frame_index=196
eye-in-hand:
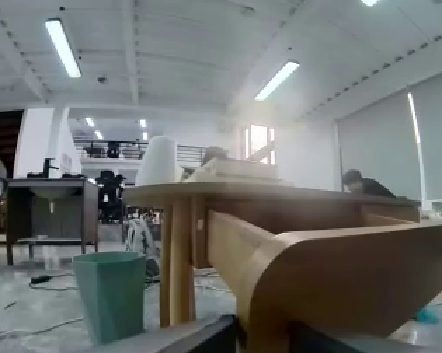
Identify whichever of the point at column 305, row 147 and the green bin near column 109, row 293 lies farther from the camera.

the point at column 305, row 147

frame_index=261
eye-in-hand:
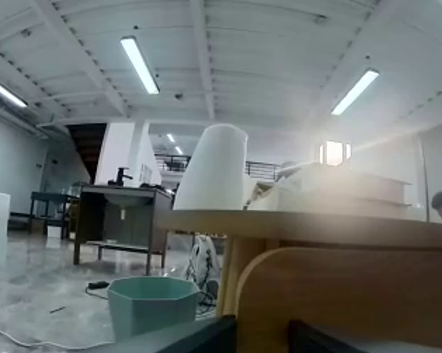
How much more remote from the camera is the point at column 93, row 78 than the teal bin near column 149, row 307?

I'd say 3.02 m.

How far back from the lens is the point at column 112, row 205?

The point at column 112, row 205 sits about 2.11 m away.

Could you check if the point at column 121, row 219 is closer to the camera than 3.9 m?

Yes.

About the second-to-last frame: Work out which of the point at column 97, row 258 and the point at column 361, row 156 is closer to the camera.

It looks like the point at column 97, row 258 is nearer.

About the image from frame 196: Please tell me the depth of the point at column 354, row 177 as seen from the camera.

It's 2.23 m away.

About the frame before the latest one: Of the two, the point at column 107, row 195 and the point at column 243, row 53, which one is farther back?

Probably the point at column 107, row 195.

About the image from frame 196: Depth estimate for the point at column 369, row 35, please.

The depth is 2.35 m.

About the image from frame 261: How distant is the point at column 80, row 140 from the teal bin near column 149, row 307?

approx 6.01 m

